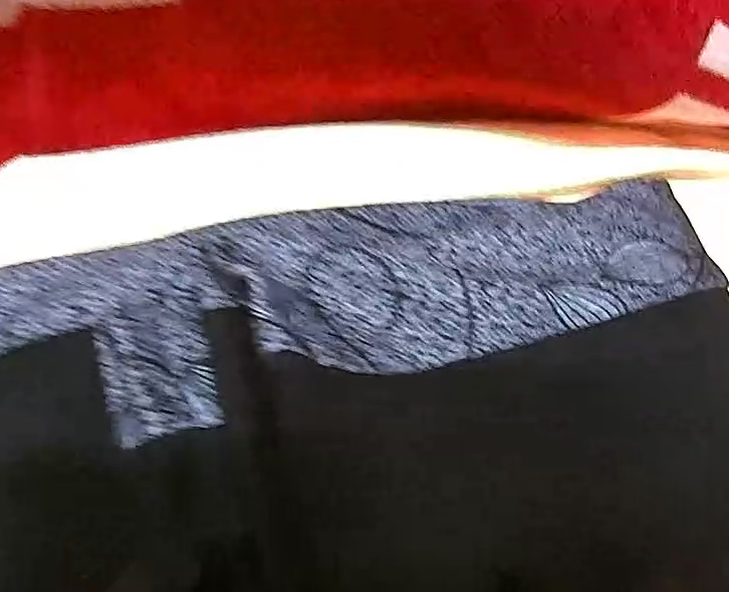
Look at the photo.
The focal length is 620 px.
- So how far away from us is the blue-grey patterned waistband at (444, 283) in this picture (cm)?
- Maybe 21.9 cm.
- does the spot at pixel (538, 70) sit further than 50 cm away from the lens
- nope
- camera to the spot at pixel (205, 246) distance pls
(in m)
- Its depth is about 0.206 m.
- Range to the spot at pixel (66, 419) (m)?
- About 0.169 m.
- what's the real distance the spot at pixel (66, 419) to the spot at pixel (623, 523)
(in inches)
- approx 7.5 in
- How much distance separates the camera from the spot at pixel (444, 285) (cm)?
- About 21.8 cm.
